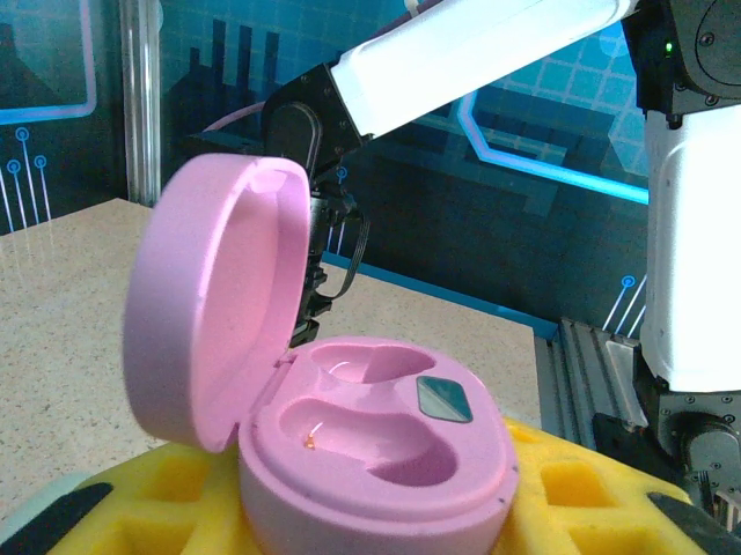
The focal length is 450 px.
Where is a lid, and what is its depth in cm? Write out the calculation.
Location: (210, 208)
Endpoints: (180, 441), (246, 156)
Apparent span = sqrt((246 - 180)**2 + (441 - 156)**2) = 293 px
Actual span ~ 4.1 cm
Depth = focal length * actual span / apparent span = 450 * 4.1 / 293 = 6.3 cm
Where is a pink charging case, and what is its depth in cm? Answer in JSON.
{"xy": [376, 450], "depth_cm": 6.8}
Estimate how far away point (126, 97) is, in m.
0.699
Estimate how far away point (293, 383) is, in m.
0.077
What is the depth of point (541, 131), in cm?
59.0
